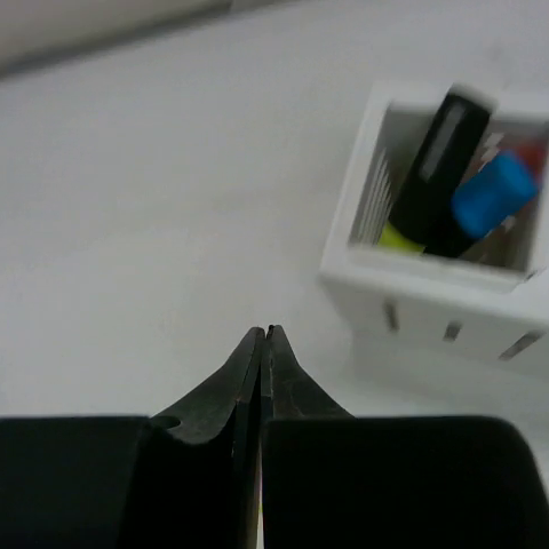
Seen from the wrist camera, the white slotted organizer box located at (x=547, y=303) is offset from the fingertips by 10 cm to the right.
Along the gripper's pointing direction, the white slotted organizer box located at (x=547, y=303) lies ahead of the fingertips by 2 cm.
